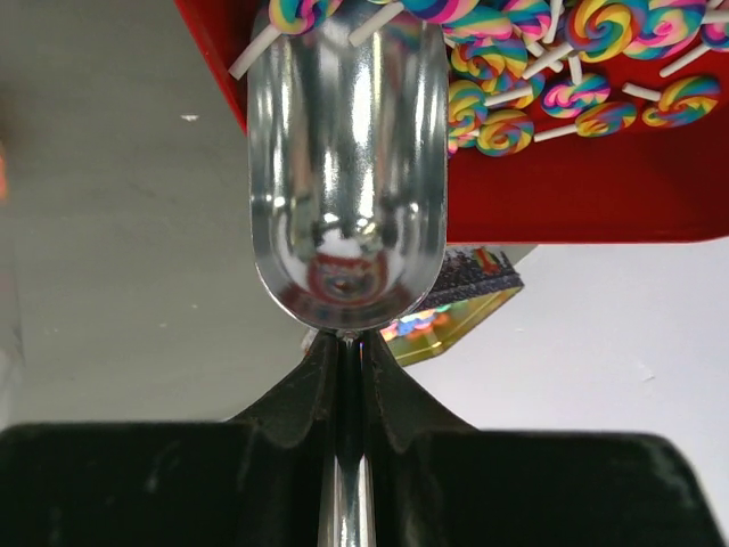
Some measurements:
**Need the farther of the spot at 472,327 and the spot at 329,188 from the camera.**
The spot at 472,327 is the farther one.

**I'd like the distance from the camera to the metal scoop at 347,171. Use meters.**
I'd say 0.109 m.

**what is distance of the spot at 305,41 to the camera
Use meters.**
About 0.104 m.

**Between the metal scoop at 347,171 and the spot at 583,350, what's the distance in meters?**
0.459 m or so.

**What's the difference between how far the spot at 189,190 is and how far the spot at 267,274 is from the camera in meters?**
About 0.105 m further away.

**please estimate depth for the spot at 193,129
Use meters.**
The spot at 193,129 sits about 0.190 m away.

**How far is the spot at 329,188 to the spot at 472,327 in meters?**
About 0.413 m, straight-line.

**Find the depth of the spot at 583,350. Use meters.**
Roughly 0.483 m.

